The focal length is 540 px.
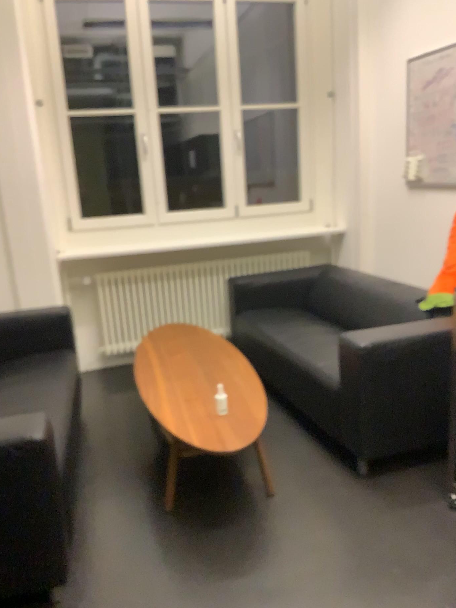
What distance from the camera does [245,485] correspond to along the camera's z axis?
2.39 m

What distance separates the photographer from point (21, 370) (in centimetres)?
281

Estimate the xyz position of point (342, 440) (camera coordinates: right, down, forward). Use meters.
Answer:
(0.52, 0.63, 2.47)

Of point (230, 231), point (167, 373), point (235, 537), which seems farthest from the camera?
point (230, 231)

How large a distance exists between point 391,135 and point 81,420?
2.52 meters

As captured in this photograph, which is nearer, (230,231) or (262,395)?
(262,395)

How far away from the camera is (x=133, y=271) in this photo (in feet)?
12.7

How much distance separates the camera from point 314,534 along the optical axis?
2060 mm

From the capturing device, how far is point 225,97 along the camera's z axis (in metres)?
3.91

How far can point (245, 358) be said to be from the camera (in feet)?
11.6

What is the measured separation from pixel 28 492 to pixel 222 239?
2.65 meters

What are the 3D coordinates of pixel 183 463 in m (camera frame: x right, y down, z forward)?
(-0.22, 0.76, 2.59)

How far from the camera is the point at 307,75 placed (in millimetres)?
4113

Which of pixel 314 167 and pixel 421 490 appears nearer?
pixel 421 490

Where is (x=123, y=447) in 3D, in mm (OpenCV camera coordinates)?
(-543, 747, 2804)

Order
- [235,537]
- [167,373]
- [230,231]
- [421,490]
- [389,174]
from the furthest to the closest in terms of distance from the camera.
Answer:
[230,231] > [389,174] > [167,373] > [421,490] > [235,537]

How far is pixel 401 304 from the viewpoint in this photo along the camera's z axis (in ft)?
9.76

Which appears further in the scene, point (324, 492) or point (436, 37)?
point (436, 37)

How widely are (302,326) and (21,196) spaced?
187 cm

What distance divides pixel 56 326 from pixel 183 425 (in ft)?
4.21

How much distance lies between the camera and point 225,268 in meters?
4.05

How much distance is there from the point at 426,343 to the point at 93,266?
2418 mm

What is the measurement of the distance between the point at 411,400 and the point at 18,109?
266 cm
